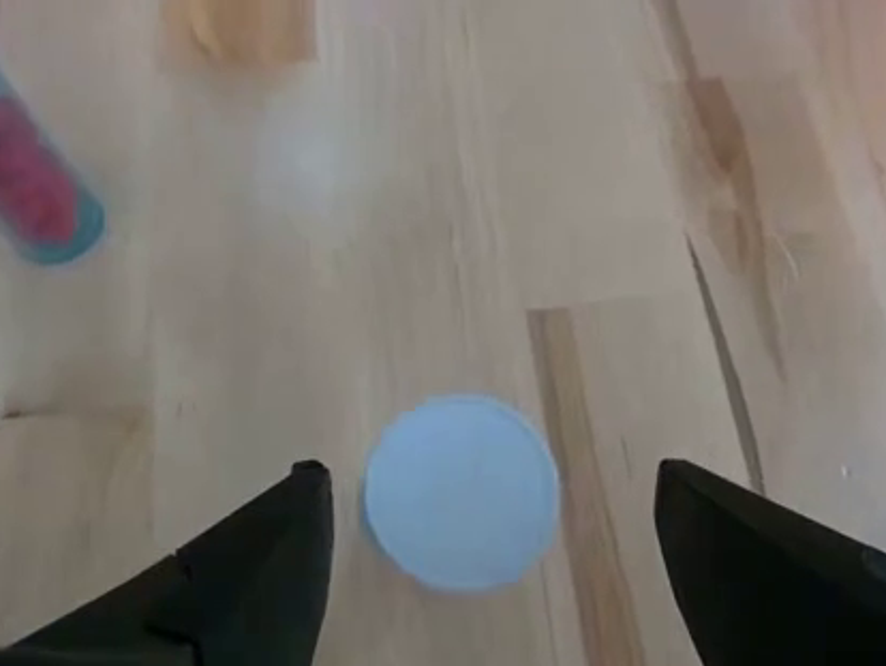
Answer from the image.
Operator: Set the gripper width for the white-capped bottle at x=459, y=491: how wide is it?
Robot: Probably around 26mm.
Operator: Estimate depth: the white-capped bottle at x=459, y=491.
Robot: The depth is 91mm.
